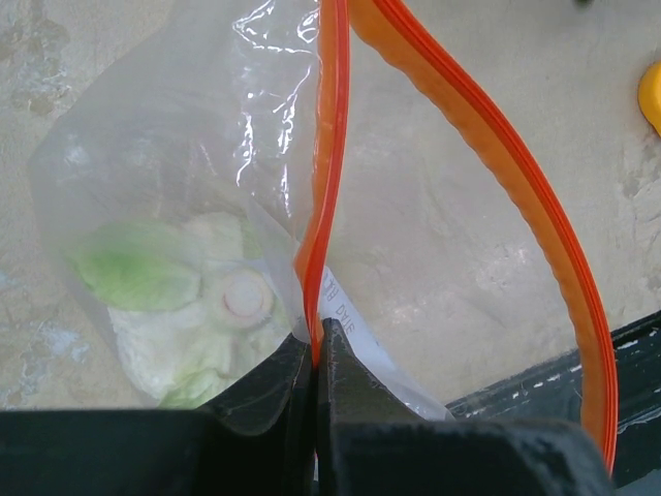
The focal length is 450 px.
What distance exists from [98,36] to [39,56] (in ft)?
0.122

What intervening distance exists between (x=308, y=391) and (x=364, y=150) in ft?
0.796

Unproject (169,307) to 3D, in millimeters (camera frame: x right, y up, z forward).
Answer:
(-90, -34, 253)

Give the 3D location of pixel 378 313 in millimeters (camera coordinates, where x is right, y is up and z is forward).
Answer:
(35, -48, 322)

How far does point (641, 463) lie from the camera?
1.158ft

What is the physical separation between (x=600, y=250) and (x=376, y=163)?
0.192 meters

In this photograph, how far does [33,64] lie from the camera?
27.9 cm

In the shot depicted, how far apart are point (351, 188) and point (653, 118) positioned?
236 millimetres

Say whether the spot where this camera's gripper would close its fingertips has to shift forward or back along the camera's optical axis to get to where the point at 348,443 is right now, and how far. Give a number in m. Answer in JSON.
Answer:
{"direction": "back", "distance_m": 0.117}

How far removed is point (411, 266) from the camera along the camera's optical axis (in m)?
0.322

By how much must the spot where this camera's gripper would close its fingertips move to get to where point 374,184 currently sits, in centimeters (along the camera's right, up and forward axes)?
(3.4, 7.0, 16.5)

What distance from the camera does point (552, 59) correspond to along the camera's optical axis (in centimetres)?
32.2

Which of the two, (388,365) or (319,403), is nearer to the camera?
(319,403)

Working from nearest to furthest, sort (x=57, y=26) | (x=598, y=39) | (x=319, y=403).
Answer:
(x=319, y=403)
(x=57, y=26)
(x=598, y=39)

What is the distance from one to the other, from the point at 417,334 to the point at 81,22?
30.4 cm

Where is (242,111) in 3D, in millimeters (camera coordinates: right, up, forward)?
(-59, 91, 299)

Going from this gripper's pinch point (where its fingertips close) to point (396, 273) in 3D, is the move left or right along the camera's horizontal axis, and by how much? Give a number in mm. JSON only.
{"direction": "right", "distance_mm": 50}

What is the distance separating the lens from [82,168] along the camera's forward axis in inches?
11.39

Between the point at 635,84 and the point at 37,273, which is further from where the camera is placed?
the point at 635,84

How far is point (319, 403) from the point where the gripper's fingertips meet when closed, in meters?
0.067

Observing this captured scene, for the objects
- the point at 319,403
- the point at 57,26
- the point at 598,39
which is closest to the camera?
the point at 319,403

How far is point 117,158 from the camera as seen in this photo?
29.2 cm

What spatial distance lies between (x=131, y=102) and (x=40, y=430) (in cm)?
29.7

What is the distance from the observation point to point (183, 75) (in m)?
0.292

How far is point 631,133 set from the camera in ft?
1.099

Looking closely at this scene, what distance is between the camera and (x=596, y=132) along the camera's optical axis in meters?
0.332

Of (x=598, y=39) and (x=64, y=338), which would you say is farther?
(x=598, y=39)
